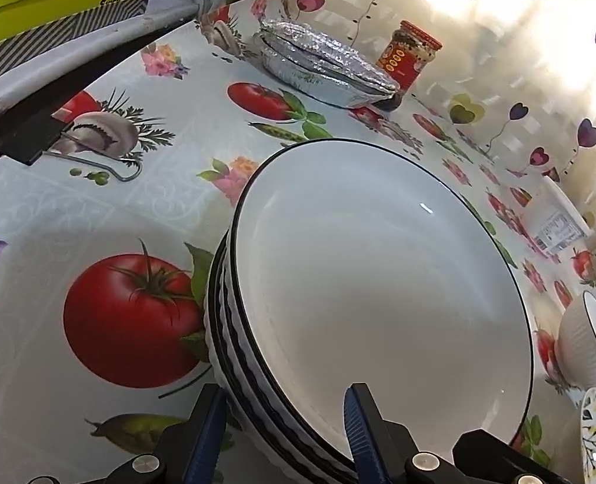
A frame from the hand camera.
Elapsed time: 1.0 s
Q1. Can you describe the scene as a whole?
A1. A stack of white, dark-rimmed plates sits on a tablecloth printed with tomatoes, mushrooms and flowers. Behind it are a foil-wrapped item and a jar with a red label, with white containers off to the right. Dark gripper fingers reach in from the bottom edge.

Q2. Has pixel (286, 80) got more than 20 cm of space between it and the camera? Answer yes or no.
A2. Yes.

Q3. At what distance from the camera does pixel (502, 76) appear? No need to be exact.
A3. Estimated at 55 cm.

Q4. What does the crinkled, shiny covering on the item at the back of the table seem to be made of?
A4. Metal foil

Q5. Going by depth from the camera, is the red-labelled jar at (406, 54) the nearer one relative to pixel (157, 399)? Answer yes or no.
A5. No.

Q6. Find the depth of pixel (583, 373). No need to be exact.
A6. Looks like 25 cm.

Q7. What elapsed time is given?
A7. 1.0 s

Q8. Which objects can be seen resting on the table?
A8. Stacked plates, foil-covered item, jar, white containers, black binder clip

